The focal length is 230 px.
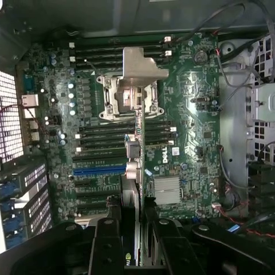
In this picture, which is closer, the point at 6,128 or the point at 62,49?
the point at 6,128

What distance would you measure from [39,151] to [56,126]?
49 mm

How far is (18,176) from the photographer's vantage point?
24.9 cm

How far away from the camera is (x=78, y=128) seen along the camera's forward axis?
34.1cm

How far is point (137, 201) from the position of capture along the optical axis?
13.6cm

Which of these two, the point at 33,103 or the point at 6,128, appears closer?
the point at 6,128

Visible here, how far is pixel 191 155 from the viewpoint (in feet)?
1.243

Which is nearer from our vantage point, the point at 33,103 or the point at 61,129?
the point at 33,103

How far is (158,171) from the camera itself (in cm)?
37.6

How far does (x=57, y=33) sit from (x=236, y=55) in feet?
0.937

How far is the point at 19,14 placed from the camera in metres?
0.246

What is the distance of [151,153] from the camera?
0.371 m

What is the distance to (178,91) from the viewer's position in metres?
0.366

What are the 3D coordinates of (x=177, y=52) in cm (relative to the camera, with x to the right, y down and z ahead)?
(6.3, -13.3, 36.0)

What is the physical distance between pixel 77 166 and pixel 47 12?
22.0 cm

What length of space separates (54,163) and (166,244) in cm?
30.7

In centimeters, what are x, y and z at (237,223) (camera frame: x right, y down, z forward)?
(16.0, 13.9, 37.2)

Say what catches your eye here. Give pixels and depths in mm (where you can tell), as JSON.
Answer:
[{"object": "gpu", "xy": [135, 149]}, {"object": "CPU socket", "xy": [107, 103], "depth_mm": 353}]
